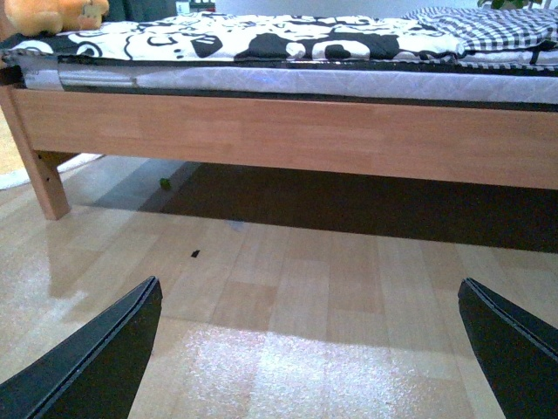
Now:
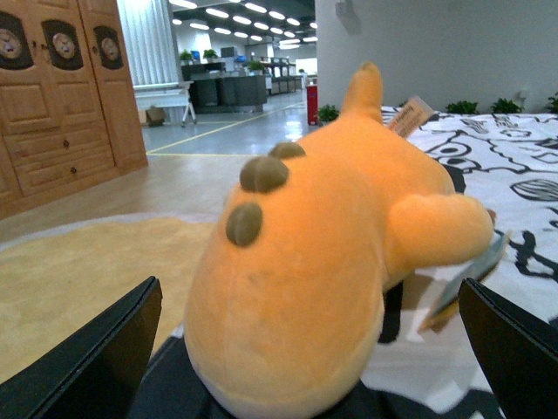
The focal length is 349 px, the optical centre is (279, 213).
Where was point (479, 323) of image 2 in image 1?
on the gripper
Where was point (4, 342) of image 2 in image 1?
out of view
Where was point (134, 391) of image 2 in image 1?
on the gripper
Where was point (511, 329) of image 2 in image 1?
on the gripper
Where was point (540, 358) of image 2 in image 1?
on the gripper
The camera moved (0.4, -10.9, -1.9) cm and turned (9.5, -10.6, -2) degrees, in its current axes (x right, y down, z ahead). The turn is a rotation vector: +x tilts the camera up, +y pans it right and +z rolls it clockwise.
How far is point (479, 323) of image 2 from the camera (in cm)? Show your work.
Same point in image 1: it moves with the camera, so can't triangulate
Estimated depth ≈ 9.2 cm
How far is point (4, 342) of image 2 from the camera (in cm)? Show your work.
Same point in image 1: out of view, so can't triangulate
Estimated depth ≈ 105.1 cm
